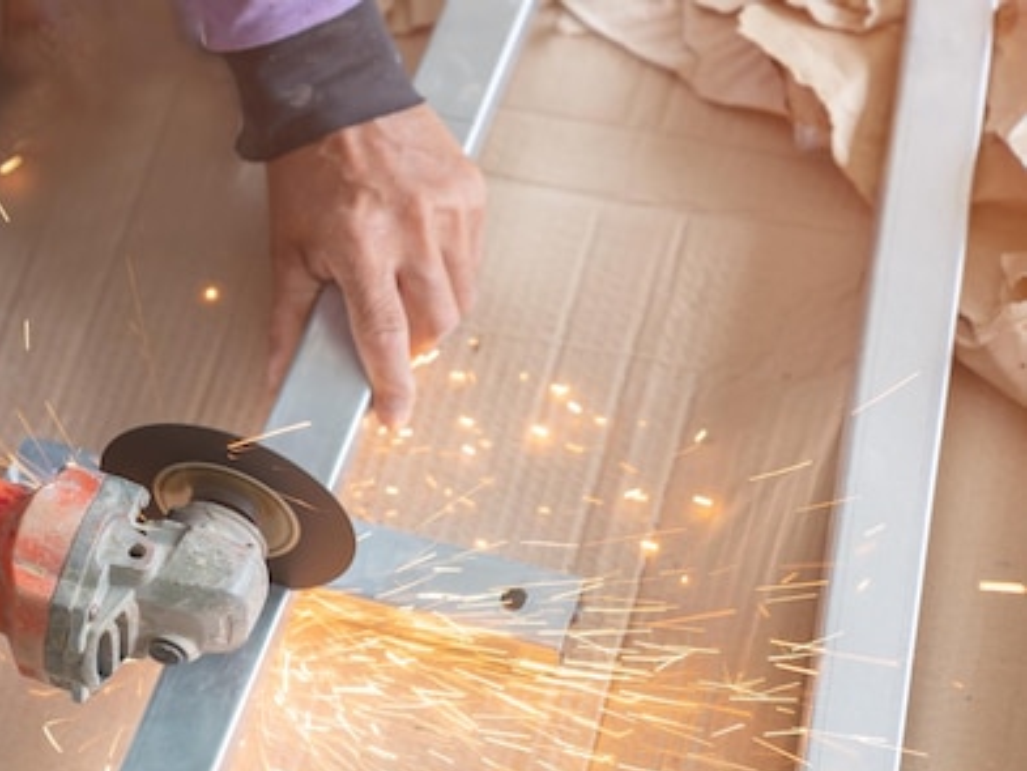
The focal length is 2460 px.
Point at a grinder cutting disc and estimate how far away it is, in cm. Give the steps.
Position in the image: (244, 492)
Opposite edges: (124, 435), (354, 552)
Size in pixels = √((354 − 124)² + (552 − 435)²) = 258 px
Real size ≈ 10.5 cm
Distance from the camera = focal length × real size ÷ size in pixels = 2460 × 10.5 ÷ 258 = 100.1 cm
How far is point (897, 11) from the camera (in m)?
1.23
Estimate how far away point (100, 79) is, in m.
1.32
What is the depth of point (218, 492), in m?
1.00
